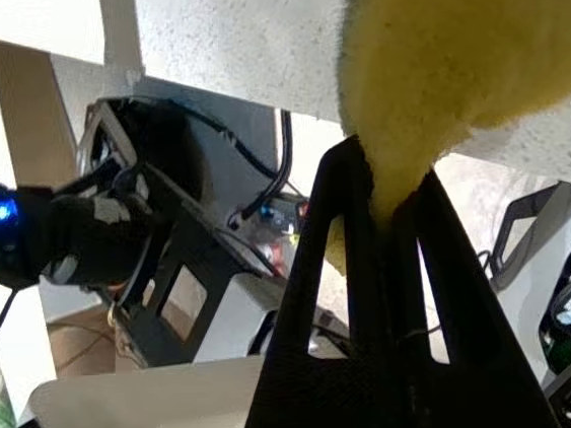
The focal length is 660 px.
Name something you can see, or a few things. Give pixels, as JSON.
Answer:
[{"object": "sponge", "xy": [494, 7]}]

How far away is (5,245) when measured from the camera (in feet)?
1.783

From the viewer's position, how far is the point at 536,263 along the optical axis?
1.032m

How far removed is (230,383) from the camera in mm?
395

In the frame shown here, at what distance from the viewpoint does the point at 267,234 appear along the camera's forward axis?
197.9 centimetres

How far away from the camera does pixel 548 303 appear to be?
1.041m

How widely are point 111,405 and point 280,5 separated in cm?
24.7

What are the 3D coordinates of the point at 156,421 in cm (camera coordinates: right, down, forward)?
(-6.5, 10.5, 33.8)

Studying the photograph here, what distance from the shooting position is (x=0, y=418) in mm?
1540

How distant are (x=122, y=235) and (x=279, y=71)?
277 mm

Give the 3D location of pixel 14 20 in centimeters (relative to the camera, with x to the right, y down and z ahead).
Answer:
(-34.4, -24.6, 83.6)

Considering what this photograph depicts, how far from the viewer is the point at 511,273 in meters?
1.077

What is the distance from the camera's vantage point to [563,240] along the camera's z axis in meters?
0.988

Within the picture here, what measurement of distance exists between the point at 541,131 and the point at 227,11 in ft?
0.812
